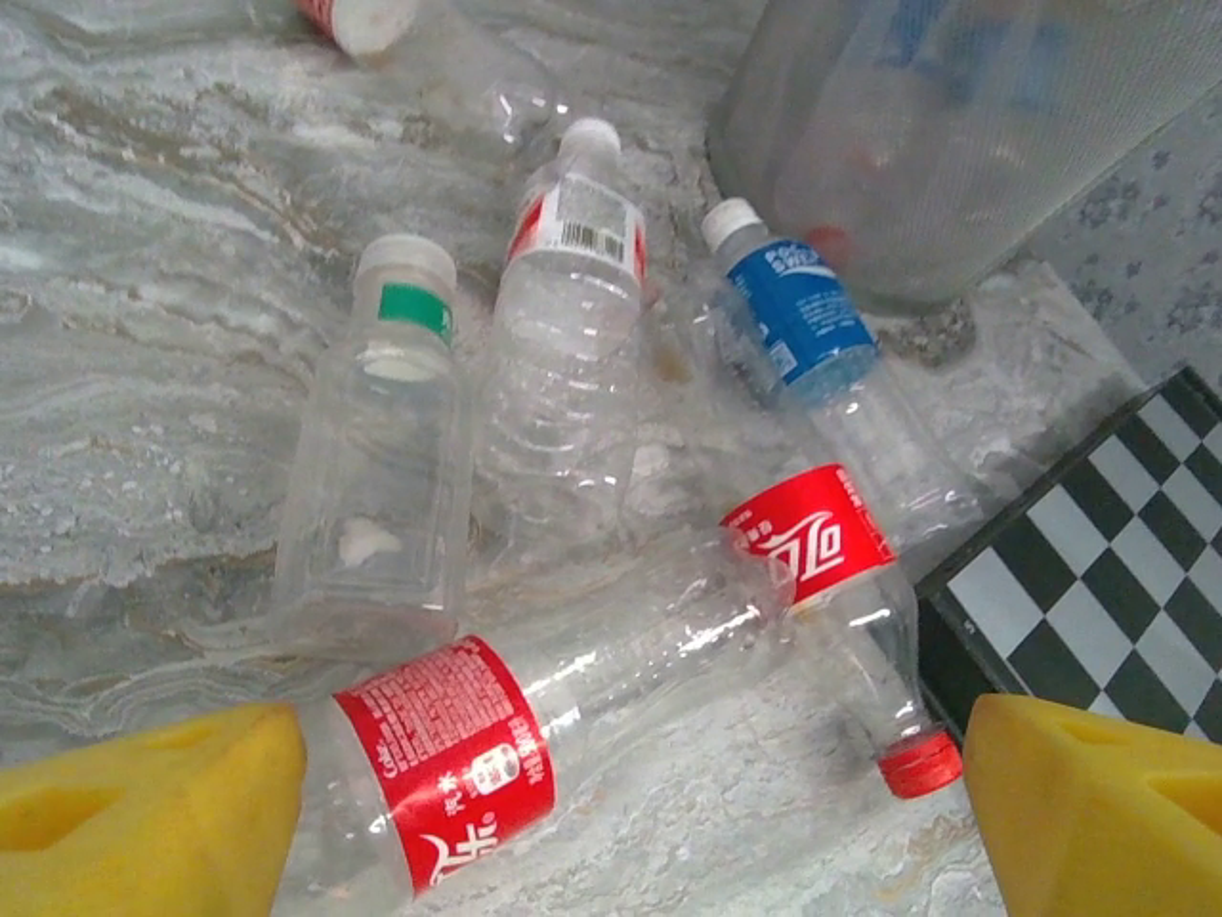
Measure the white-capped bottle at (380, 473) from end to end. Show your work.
True size ~ 16.4 cm
Opposite edges: (360, 660), (407, 236)
Size in pixels = sqrt((407 - 360)**2 + (660 - 236)**2) = 427 px
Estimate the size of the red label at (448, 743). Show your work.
True size ~ 5.7 cm
Opposite edges: (414, 662), (494, 850)
Size in pixels = sqrt((494 - 414)**2 + (850 - 662)**2) = 204 px
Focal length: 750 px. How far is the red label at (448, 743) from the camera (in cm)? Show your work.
Depth = focal length * true size / size in pixels = 750 * 5.7 / 204 = 21.0 cm
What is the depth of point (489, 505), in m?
0.312
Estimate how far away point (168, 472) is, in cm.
26.8
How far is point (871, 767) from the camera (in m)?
0.319
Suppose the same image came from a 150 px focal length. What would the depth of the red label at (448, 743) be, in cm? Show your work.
Depth = focal length * true size / size in pixels = 150 * 5.7 / 204 = 4.2 cm
